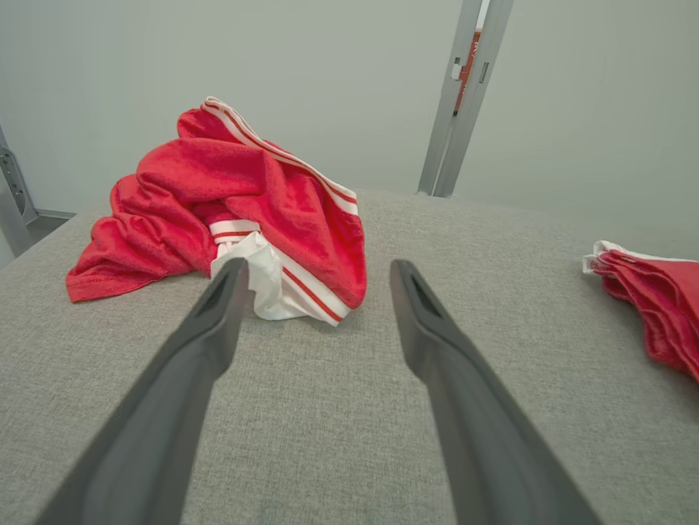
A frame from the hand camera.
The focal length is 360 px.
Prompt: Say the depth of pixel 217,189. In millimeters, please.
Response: 270

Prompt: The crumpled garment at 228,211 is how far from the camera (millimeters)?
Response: 282

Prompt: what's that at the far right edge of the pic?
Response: It's a piece of red fabric with white trim, only partly in frame.

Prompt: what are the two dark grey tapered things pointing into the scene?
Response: They look like the fingers of the gripper holding the camera.

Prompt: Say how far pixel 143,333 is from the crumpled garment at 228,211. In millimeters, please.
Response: 113

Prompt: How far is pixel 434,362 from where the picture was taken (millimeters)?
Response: 81

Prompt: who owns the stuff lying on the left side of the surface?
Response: I can't tell who owns it from the photo.

